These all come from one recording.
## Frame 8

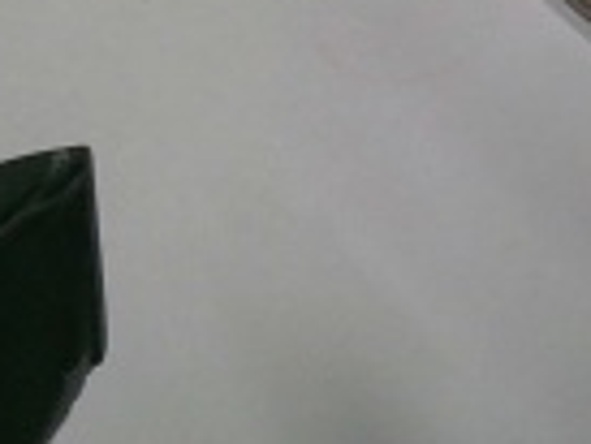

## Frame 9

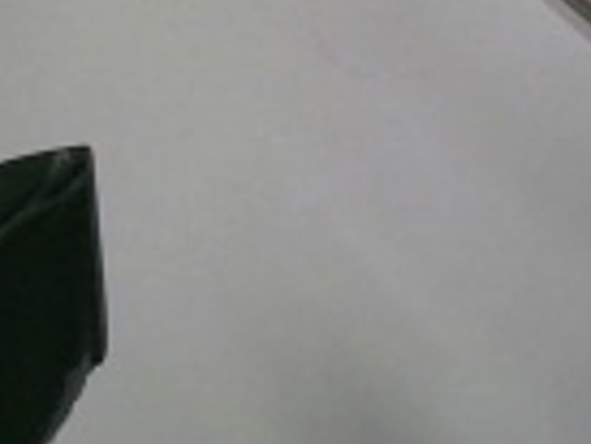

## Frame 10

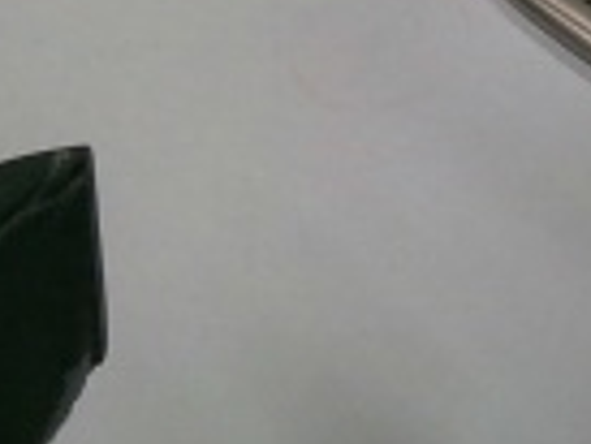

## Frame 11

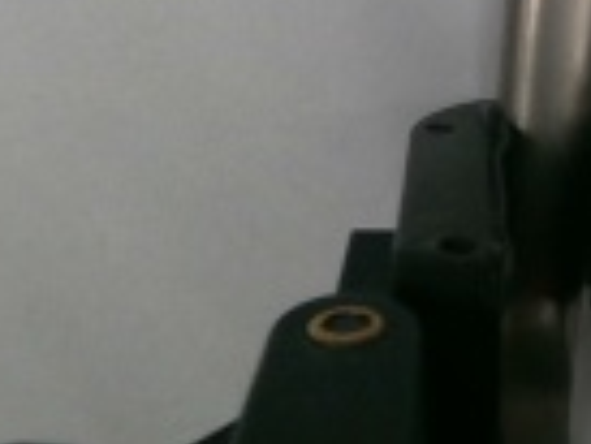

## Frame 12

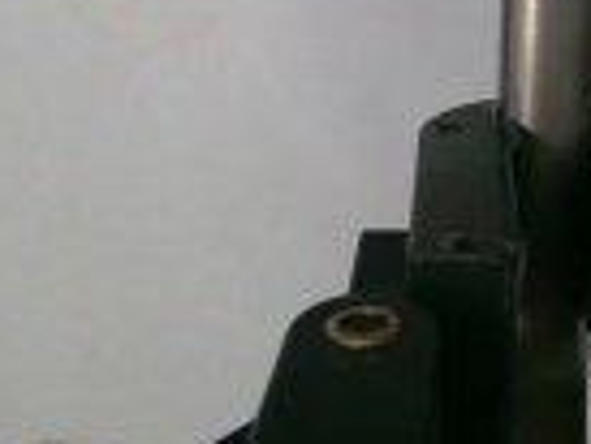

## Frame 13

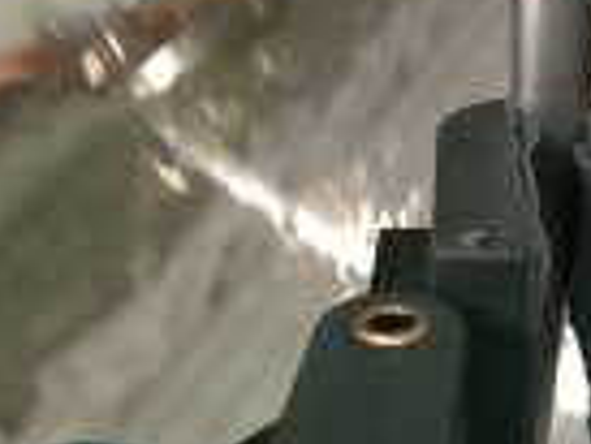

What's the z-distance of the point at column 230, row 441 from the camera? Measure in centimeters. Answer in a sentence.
It's roughly 21.3 centimetres from the lens.
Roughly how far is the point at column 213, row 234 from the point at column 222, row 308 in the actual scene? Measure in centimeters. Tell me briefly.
About 1.7 centimetres apart.
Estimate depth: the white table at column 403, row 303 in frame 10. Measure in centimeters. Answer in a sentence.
The white table at column 403, row 303 in frame 10 sits about 16.0 centimetres away.
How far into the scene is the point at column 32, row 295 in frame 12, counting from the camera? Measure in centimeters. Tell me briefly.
Looks like 17.7 centimetres.
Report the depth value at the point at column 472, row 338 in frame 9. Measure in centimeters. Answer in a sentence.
The depth is 15.0 centimetres.
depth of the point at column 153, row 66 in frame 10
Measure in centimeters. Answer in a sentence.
The depth is 21.1 centimetres.
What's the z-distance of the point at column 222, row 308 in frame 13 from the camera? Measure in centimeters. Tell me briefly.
Around 22.6 centimetres.
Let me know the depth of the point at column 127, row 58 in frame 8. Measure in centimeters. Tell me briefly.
20.2 centimetres, roughly.
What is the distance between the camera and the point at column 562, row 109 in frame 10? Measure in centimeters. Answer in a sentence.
It's 17.3 centimetres away.
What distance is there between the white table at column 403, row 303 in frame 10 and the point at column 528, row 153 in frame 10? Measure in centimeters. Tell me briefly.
Straight line: 3.7 centimetres.
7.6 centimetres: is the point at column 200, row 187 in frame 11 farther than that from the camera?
Yes
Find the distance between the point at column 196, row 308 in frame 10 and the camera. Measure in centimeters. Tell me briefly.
17.2 centimetres.
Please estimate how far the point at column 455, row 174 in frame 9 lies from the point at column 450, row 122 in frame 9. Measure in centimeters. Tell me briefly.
Approximately 1.2 centimetres.
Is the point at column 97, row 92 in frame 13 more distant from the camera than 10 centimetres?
Yes
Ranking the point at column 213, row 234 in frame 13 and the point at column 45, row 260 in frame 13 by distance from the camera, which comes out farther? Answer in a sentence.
The more distant is the point at column 213, row 234 in frame 13.
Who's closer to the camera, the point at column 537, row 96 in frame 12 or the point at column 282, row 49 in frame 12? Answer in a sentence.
Pretty sure it's the point at column 537, row 96 in frame 12.
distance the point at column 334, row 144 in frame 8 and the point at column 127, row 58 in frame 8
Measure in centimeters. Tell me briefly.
Just about 5.4 centimetres.
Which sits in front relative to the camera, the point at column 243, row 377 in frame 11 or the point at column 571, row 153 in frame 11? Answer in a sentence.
The closer one is the point at column 571, row 153 in frame 11.
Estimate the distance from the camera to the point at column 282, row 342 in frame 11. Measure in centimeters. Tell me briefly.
Roughly 6.9 centimetres from the viewpoint.
